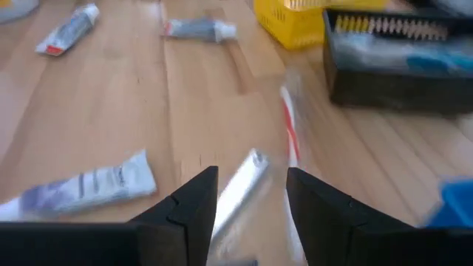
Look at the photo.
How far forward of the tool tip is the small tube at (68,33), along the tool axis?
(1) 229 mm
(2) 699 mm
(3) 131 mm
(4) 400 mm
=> 1
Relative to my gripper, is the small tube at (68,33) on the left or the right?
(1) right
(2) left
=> 2
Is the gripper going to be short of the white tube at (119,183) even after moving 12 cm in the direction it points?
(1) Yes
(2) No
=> 2
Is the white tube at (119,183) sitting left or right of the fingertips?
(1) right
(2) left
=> 2
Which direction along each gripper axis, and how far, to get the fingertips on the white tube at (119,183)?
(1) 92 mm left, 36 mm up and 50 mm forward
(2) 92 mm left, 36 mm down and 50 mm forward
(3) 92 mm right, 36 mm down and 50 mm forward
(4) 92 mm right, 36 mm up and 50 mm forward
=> 2
